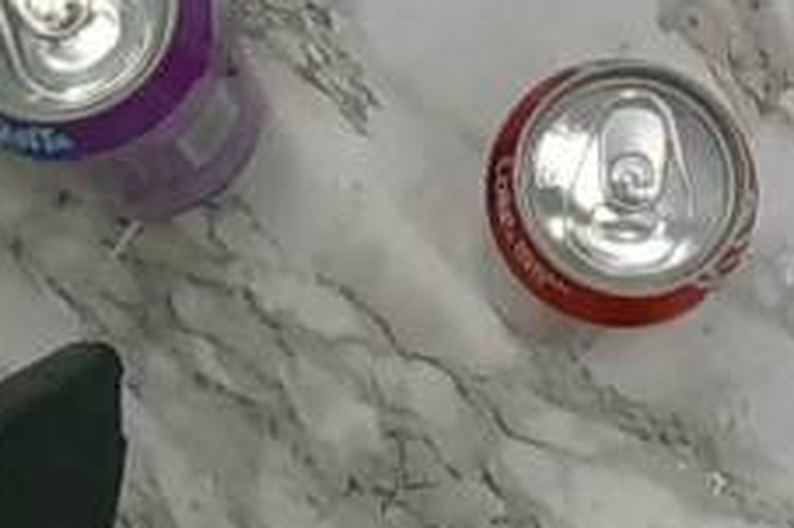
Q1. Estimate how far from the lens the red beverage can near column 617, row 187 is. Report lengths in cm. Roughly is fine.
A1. 31

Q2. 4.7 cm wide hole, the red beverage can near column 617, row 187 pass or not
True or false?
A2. False

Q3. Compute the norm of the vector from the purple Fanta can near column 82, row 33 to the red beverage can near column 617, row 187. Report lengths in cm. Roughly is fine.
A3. 13

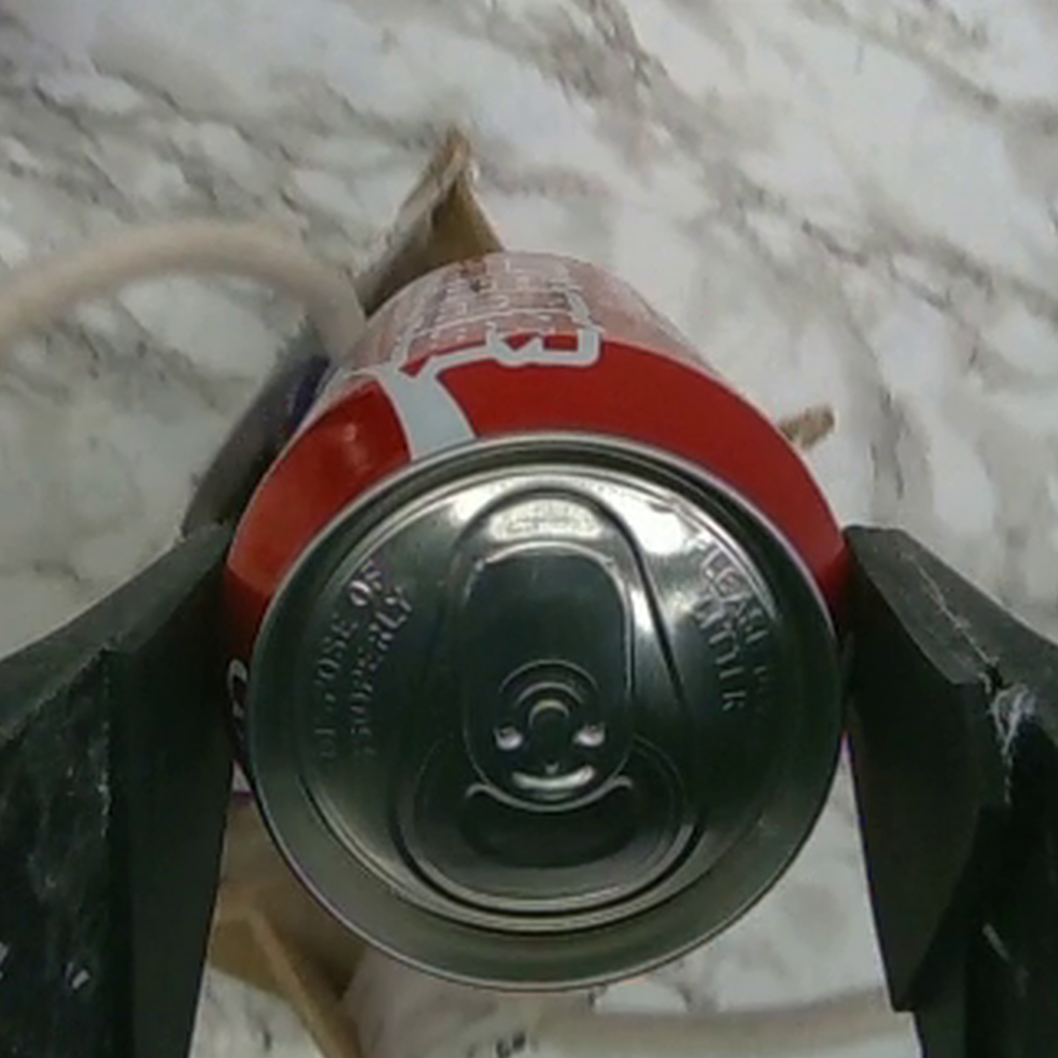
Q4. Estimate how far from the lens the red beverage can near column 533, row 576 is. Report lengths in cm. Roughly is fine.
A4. 11

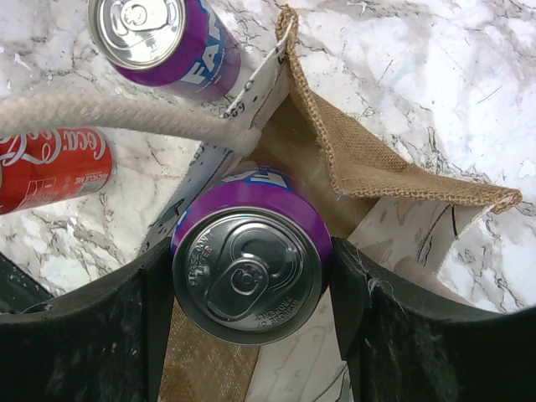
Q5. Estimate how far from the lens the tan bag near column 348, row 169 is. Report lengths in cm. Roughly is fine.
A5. 15

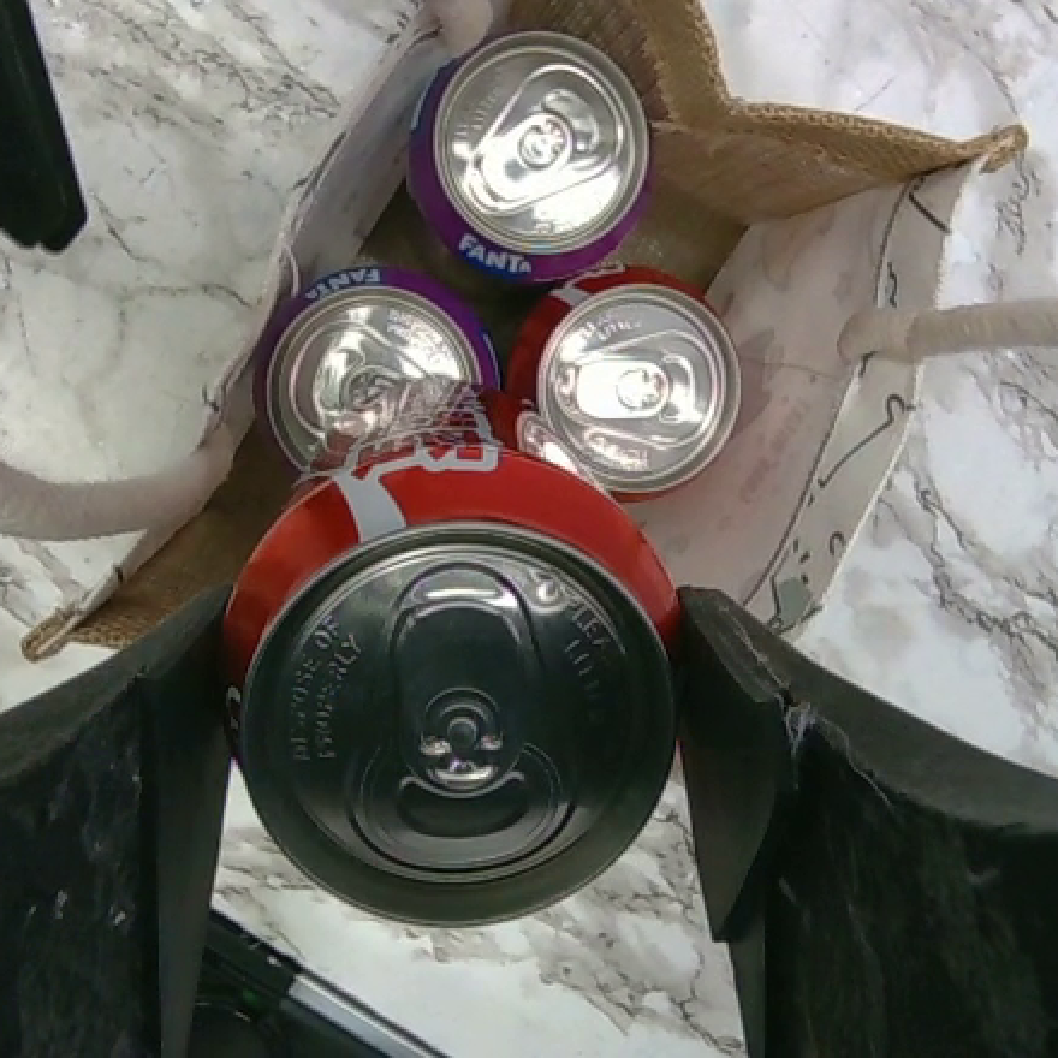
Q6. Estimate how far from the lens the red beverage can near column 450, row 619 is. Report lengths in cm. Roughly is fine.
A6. 11

